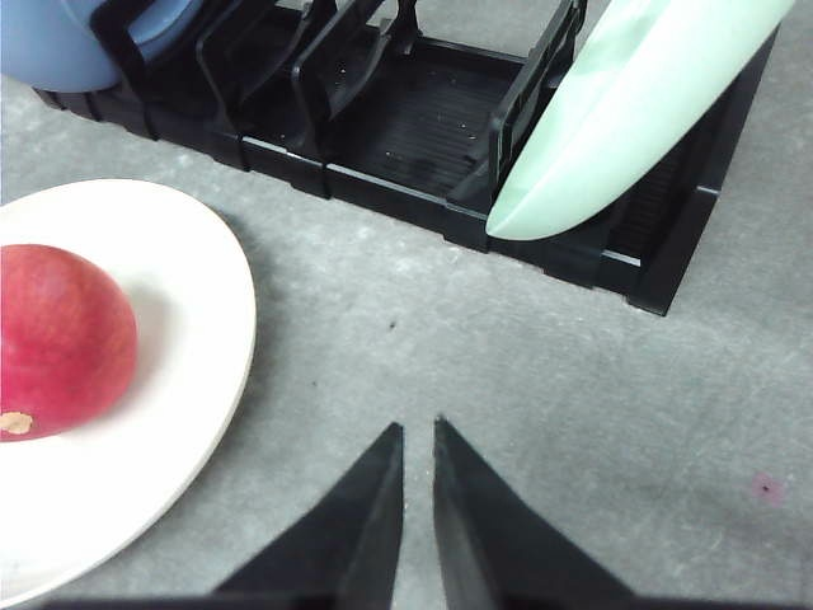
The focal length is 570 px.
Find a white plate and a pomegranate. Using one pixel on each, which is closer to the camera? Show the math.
White plate: pixel (192, 318), depth ~ 27.6 cm
Pomegranate: pixel (59, 342), depth ~ 21.6 cm
Depths: 21.6 < 27.6
Answer: pomegranate
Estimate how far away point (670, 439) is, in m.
0.22
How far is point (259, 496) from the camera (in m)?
0.23
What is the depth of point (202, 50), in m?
0.26
